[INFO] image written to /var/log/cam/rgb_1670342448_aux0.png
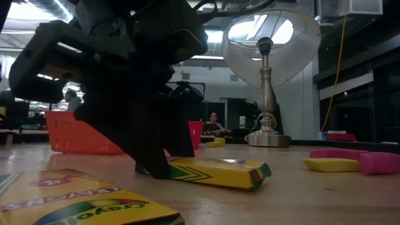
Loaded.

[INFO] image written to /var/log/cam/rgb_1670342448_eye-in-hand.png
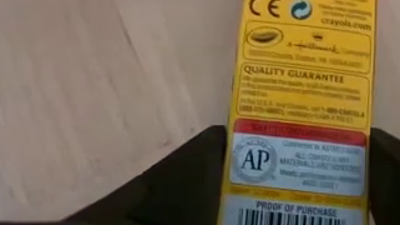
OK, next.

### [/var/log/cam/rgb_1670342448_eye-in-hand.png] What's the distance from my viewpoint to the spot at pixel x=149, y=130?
116 mm

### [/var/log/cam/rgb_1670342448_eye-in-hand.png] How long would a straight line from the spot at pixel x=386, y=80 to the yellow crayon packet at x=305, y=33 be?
30 mm

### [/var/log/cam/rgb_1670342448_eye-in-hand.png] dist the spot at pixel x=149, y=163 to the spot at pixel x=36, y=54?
47 mm

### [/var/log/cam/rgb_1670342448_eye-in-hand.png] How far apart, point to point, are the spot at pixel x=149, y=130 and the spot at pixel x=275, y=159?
37 mm

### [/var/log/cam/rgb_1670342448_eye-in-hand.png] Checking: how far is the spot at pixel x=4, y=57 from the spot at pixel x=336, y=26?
95 mm

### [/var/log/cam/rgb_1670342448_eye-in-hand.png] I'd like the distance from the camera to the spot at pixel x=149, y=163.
114 mm

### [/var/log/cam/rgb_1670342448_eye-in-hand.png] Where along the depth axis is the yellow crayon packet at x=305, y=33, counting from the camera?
102 mm

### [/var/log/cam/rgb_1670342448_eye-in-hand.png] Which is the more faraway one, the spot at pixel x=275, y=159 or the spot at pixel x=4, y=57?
the spot at pixel x=4, y=57

